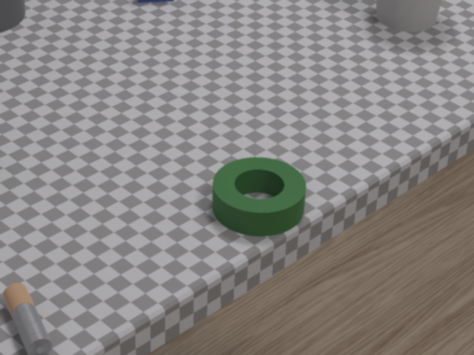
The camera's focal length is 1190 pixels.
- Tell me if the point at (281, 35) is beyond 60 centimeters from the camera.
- yes
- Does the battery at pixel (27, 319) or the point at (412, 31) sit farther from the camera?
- the point at (412, 31)
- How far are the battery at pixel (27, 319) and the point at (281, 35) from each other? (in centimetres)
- about 38.4 centimeters
